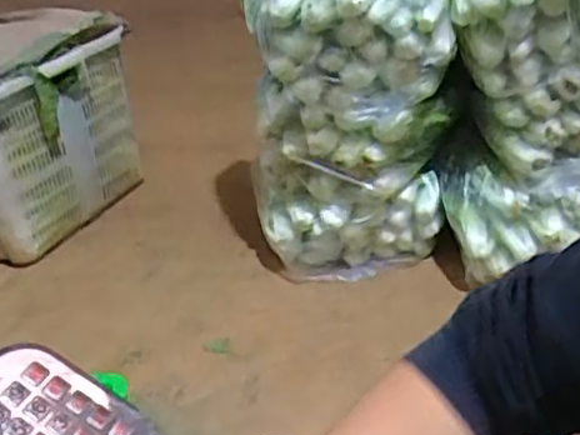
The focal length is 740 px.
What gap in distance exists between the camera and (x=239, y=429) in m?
1.03

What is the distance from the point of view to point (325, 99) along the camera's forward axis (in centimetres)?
115.3

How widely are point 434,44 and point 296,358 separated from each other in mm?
528

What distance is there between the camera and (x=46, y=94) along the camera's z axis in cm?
140.1

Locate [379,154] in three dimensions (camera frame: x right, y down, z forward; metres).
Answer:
(0.141, -0.099, 1.159)

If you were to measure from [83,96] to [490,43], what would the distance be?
2.755 ft

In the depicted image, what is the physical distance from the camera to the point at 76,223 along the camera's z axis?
1578 mm

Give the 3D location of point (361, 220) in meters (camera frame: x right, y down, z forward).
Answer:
(0.120, 0.005, 1.234)

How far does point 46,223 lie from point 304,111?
24.78 inches

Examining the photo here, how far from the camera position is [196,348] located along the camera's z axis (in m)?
1.19

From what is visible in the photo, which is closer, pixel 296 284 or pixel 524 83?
pixel 524 83

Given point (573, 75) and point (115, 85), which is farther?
point (115, 85)

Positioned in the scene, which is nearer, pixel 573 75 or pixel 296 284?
pixel 573 75

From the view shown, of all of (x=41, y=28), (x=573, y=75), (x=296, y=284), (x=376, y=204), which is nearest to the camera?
(x=573, y=75)

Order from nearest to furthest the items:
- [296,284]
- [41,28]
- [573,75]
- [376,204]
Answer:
[573,75] → [376,204] → [296,284] → [41,28]

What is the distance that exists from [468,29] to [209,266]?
64.5 cm

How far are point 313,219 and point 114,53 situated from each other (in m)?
0.67

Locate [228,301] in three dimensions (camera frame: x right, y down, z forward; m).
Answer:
(-0.107, 0.148, 1.321)

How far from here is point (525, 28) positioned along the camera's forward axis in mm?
1068

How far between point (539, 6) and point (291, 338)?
0.64m

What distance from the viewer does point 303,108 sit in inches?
46.57

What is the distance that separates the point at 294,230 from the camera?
1296 mm

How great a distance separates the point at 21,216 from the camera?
1.48 metres
